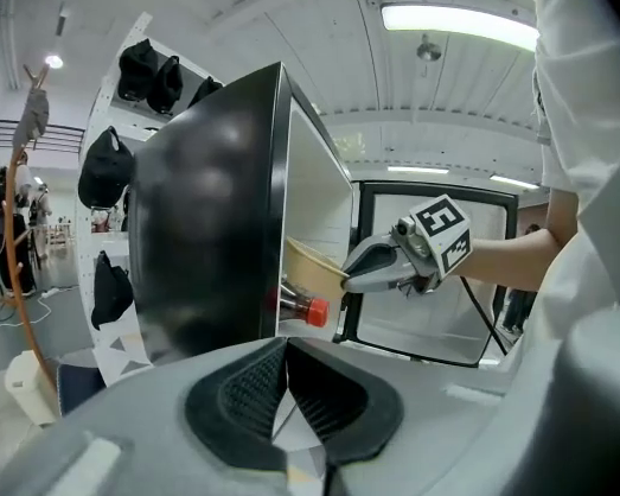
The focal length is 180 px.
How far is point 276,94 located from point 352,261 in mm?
238

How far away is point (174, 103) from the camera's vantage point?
1.655 feet

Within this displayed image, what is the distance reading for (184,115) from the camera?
0.518 feet

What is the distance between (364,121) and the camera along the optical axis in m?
2.341

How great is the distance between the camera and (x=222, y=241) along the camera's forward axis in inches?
5.60

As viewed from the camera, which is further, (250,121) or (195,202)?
(195,202)

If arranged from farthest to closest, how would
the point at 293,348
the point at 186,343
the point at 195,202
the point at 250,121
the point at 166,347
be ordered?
the point at 166,347 → the point at 186,343 → the point at 195,202 → the point at 250,121 → the point at 293,348

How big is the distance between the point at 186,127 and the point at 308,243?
0.418m

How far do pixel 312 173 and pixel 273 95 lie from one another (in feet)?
0.781

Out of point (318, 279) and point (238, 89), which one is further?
point (318, 279)

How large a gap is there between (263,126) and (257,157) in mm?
26

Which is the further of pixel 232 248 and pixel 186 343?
pixel 186 343

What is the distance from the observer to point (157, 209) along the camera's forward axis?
18.5 cm

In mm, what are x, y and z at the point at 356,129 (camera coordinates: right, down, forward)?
(817, -1982, 2714)

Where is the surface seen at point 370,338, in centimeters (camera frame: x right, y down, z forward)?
(16.7, 24.3, 44.8)

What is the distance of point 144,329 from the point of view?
0.818 feet

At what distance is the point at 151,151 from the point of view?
19.2 centimetres

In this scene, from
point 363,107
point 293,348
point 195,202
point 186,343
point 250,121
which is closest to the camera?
point 293,348

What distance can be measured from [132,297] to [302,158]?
0.700m

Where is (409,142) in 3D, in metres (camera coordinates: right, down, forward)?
(1.932, -1.980, 2.977)

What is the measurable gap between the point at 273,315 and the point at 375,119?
3067 mm

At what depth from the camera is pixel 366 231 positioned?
0.471 meters

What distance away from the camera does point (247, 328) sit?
14.0 centimetres
